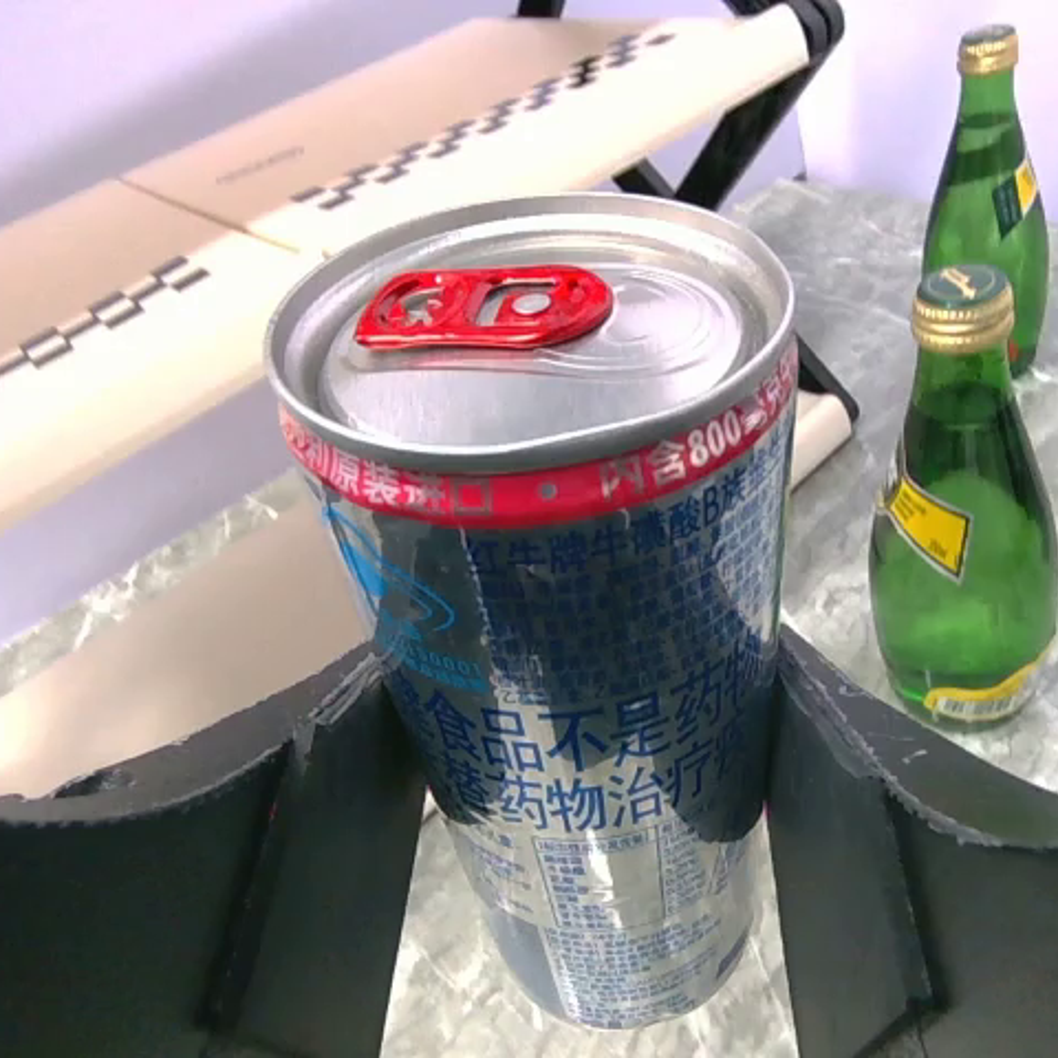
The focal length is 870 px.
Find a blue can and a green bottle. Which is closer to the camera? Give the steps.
Blue can: at (538, 408), depth ≈ 7.5 cm
Green bottle: at (964, 563), depth ≈ 28.7 cm
Comparison: 7.5 < 28.7
Closer: blue can
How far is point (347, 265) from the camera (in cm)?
9.2
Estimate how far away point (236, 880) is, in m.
0.071
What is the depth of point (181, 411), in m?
0.248
